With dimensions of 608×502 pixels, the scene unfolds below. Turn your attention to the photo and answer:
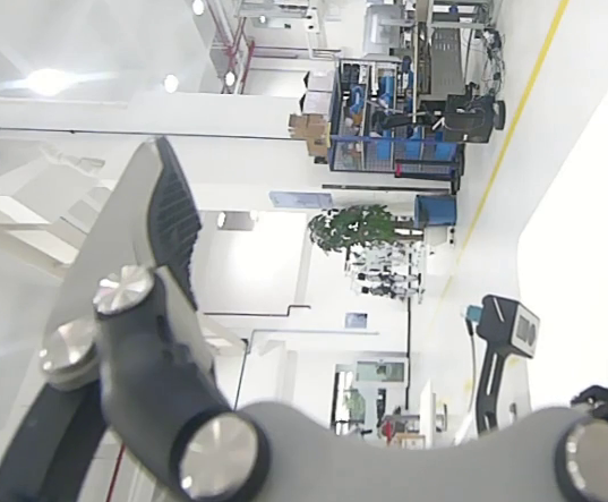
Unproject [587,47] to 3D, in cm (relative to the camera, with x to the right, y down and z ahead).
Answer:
(133.8, -93.6, 203.7)

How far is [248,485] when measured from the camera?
0.222 ft

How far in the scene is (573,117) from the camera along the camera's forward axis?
224.4 cm

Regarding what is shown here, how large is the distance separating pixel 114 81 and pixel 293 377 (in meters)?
4.524

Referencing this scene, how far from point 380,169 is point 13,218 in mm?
3659

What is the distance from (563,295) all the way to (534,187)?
255.5cm

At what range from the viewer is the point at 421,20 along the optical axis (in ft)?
12.911

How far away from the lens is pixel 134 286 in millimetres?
94

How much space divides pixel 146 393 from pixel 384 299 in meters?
7.411

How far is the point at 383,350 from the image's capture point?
7359 millimetres

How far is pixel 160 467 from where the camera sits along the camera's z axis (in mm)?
77

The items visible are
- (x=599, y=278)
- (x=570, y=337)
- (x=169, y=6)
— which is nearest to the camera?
(x=599, y=278)

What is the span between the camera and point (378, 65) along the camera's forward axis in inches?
183.90

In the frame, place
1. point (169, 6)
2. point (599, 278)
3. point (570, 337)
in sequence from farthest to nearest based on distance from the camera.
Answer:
point (169, 6)
point (570, 337)
point (599, 278)

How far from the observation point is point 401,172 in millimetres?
5433

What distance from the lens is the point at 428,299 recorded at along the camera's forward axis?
6.651 metres

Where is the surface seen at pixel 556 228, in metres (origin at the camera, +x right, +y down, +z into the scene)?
(0.354, -0.027, 0.673)

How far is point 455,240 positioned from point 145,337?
19.135 feet

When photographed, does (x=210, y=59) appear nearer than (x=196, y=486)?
No

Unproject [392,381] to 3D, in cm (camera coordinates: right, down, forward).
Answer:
(119.8, 155.8, 702.2)

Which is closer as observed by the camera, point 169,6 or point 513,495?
point 513,495

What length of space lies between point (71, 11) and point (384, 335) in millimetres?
5546

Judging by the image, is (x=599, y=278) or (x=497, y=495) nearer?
(x=497, y=495)
